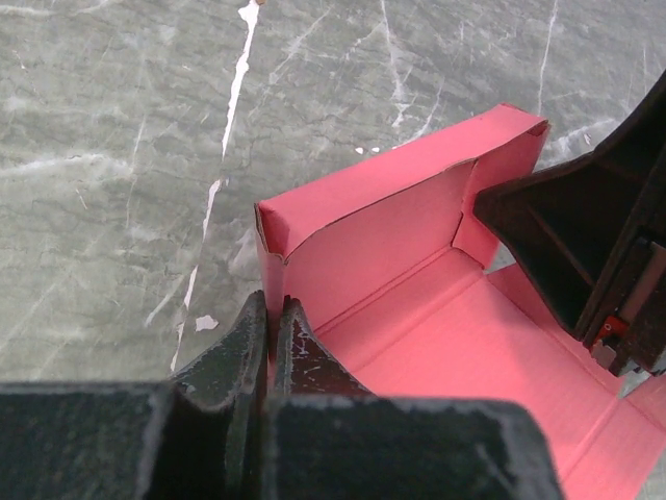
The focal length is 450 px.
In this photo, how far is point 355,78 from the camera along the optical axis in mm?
254

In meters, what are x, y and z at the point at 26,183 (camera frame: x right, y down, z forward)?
(-0.114, -0.025, 0.158)

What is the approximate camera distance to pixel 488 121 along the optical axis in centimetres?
18.8

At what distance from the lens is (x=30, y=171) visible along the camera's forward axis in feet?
0.525

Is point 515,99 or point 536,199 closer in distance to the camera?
point 536,199

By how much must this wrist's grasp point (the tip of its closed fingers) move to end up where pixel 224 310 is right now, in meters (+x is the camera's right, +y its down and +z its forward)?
(-0.027, 0.006, 0.032)

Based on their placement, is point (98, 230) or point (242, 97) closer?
point (98, 230)

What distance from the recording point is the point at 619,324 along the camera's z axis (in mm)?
145

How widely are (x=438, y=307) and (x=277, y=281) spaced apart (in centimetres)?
10.6

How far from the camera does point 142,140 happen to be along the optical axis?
0.184m

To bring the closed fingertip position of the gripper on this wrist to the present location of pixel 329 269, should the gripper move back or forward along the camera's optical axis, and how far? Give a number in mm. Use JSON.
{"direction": "forward", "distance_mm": 21}

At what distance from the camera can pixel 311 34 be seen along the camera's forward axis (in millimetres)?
248

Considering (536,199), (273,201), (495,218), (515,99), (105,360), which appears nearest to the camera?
(273,201)

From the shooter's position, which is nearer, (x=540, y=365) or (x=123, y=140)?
(x=123, y=140)

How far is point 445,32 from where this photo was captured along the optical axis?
30.6 cm

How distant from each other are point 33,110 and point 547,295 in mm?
211

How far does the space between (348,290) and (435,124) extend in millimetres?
138

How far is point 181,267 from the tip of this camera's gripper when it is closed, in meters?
0.053

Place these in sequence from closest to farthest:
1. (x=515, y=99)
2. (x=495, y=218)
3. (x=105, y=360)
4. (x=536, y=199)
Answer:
(x=105, y=360) < (x=536, y=199) < (x=495, y=218) < (x=515, y=99)

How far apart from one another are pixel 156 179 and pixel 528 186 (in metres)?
0.148

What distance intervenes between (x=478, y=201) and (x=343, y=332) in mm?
86

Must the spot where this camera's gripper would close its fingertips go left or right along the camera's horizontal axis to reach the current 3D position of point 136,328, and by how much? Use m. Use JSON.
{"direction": "left", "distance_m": 0.056}

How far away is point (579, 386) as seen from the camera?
19.5 cm

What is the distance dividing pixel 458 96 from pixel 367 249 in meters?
0.162

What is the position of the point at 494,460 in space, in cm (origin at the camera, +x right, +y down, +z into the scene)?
(1.1, 1.5, 3.2)

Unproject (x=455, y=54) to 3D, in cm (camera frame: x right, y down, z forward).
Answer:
(8.0, -12.9, 30.4)

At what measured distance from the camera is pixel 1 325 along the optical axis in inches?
5.59
